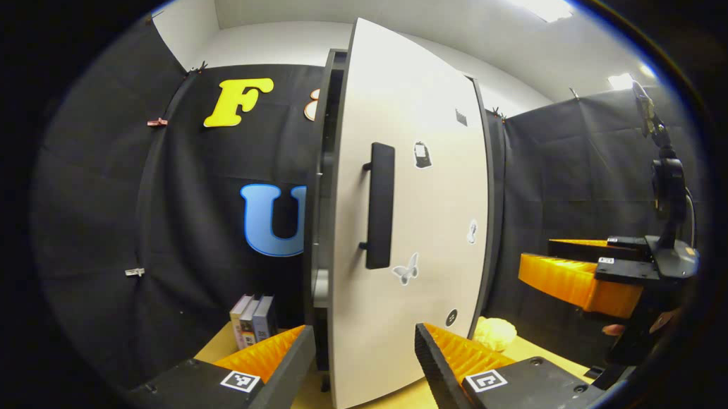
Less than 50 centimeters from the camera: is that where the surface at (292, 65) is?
no
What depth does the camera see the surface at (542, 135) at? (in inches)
Close to 36.2 inches.
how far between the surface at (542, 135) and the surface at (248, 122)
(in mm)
I'd say 1490 millimeters.
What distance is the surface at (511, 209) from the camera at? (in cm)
The depth is 106.5 centimeters.
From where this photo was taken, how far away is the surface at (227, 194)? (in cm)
The depth is 77.4 centimeters.
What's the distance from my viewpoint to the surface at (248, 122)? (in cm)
Roughly 82.3 centimeters from the viewpoint.
